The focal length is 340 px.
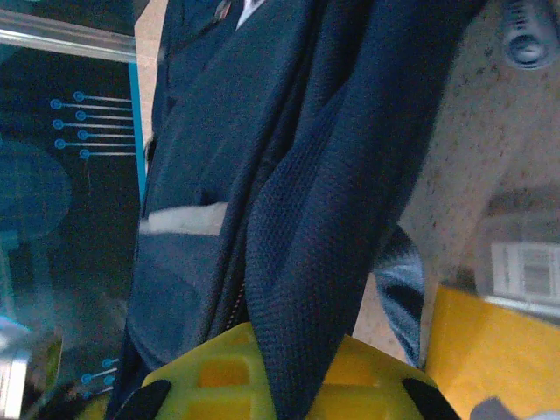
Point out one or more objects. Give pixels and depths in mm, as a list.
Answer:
- labelled grey-white bar (525, 262): 163 mm

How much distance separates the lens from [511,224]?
0.166m

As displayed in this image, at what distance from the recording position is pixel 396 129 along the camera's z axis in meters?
0.072

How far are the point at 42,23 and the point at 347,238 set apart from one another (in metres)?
0.757

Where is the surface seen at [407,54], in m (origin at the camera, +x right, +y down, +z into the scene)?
(0.027, -0.034, 0.072)

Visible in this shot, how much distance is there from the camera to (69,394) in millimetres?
272

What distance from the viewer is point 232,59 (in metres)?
0.185

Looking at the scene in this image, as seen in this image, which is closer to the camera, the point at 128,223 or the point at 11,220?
the point at 11,220

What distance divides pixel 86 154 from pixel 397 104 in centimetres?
73.0

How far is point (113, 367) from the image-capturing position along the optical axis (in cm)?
70.9

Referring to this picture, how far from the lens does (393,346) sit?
22.8 cm

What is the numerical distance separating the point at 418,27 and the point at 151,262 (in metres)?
0.214

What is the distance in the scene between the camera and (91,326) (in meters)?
0.684

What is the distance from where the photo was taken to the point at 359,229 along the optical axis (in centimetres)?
6.8

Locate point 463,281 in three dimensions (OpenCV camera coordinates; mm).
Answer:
(100, 37, 187)

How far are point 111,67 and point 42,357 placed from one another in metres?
0.628

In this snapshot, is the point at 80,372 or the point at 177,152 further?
the point at 80,372

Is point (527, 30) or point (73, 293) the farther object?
point (73, 293)
